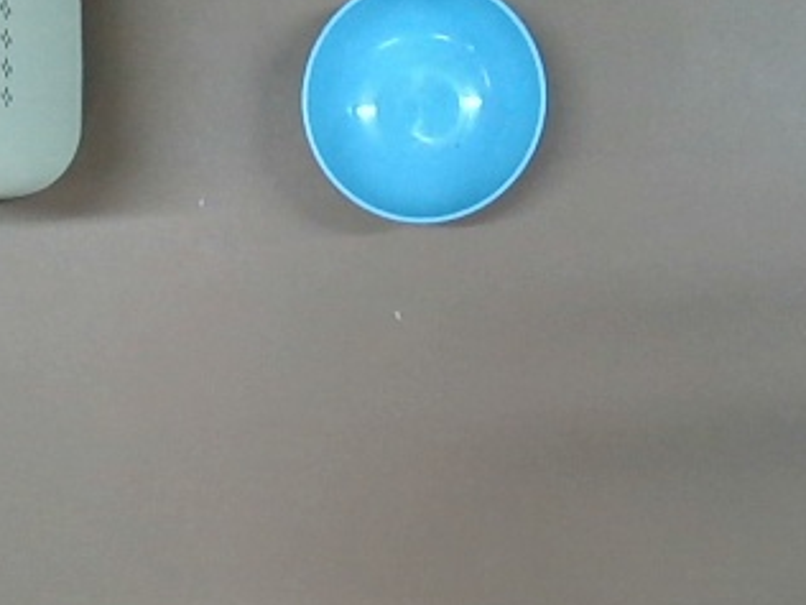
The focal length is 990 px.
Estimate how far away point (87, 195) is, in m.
0.614
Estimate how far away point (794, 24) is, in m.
0.587
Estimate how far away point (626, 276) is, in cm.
61.4
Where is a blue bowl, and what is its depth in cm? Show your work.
Location: (424, 85)
Edge pixels: (304, 98), (544, 98)
Size in the image = 544 - 304 = 240 px
Real size ≈ 13.6 cm
Depth = focal length × real size / size in the image = 990 × 13.6 / 240 = 56.1 cm
